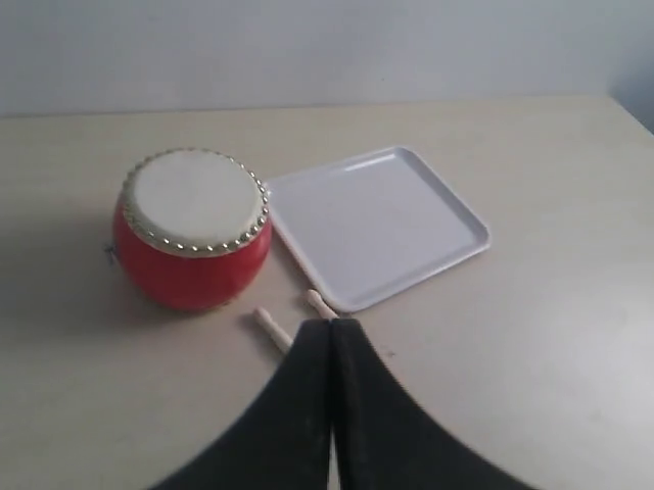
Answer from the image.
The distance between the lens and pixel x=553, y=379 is 0.524 meters.
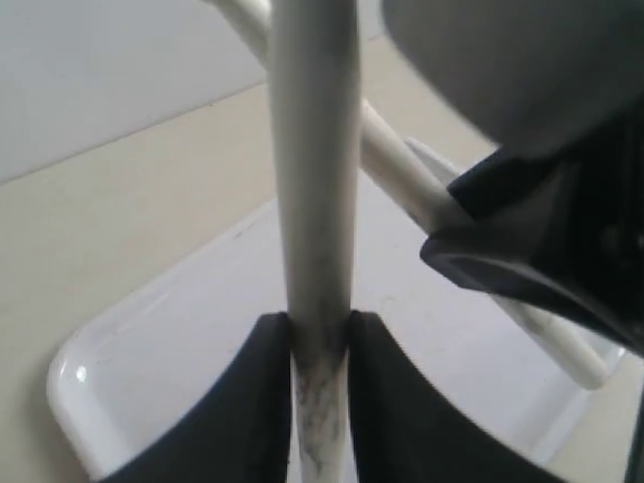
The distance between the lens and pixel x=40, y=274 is 0.308 meters.
